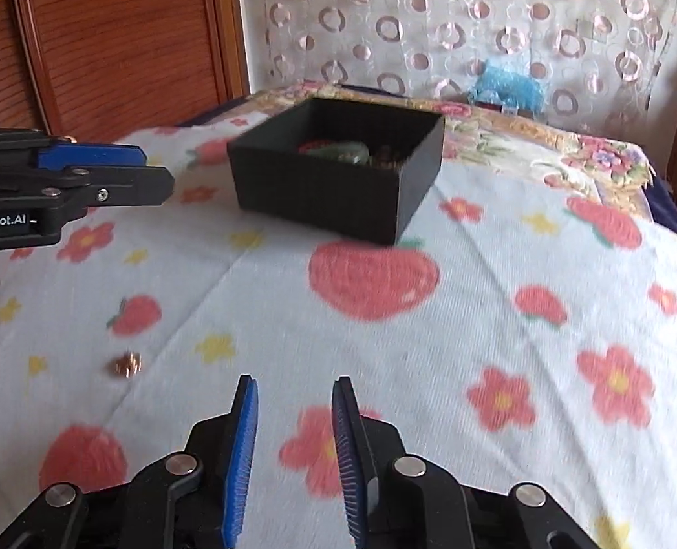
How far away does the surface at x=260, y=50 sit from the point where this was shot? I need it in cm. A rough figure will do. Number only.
209
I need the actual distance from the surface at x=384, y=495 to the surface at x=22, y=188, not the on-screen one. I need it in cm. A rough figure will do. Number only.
14
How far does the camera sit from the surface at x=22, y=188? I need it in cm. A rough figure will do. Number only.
10
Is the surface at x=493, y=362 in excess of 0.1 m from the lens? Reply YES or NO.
YES
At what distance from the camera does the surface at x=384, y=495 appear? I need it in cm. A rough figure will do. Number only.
7
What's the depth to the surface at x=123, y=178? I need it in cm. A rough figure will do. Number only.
15
